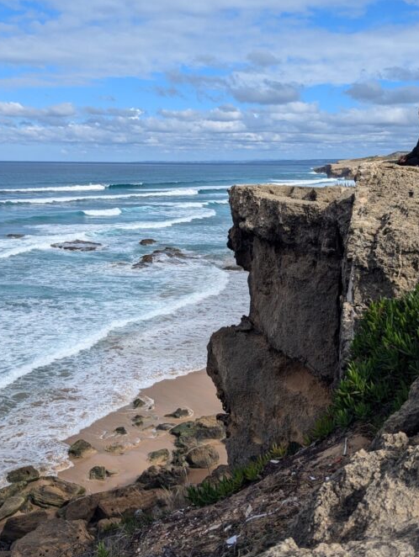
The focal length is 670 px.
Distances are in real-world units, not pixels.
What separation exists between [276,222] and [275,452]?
346 cm

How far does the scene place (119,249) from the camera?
3568 centimetres

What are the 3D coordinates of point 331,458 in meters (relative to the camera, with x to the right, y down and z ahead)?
(0.90, 1.33, 4.97)

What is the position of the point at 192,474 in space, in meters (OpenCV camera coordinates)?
(-0.31, 3.49, 11.98)

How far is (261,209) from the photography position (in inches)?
351

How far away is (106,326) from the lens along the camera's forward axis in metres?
20.0

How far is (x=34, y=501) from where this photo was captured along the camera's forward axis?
10.9m

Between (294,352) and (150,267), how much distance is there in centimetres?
2237

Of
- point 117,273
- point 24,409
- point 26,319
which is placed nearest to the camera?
point 24,409

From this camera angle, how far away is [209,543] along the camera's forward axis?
14.2 feet

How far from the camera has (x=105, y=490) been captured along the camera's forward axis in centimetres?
1131

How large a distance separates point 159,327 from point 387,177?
1309cm

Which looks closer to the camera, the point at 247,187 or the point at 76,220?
the point at 247,187

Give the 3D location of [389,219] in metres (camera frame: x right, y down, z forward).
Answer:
(1.72, -0.57, 6.45)

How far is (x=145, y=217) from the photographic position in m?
53.2

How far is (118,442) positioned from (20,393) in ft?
9.84

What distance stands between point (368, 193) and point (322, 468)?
3432mm

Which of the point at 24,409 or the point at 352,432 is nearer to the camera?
the point at 352,432

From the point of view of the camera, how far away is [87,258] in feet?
107

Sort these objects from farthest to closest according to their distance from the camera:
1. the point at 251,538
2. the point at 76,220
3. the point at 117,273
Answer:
the point at 76,220
the point at 117,273
the point at 251,538

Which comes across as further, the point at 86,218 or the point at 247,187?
the point at 86,218

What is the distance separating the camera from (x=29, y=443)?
12.8m

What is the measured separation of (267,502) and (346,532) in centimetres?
174
